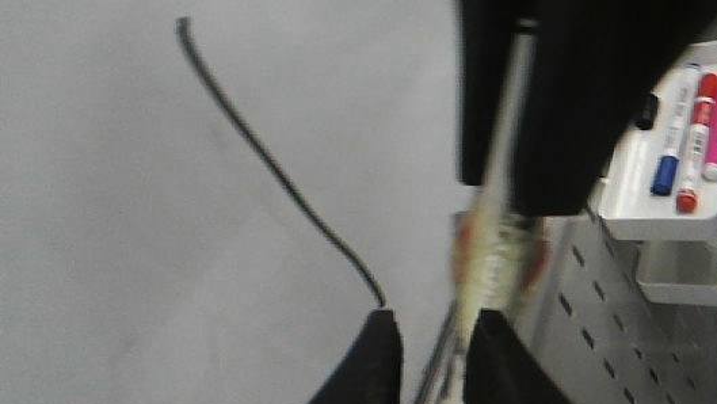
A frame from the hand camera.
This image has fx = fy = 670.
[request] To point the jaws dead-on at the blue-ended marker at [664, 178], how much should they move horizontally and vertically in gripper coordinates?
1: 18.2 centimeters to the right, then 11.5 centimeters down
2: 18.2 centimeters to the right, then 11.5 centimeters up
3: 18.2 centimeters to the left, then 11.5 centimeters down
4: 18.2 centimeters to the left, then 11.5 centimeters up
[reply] 1
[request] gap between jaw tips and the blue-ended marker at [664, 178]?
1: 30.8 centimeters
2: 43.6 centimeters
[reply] 2
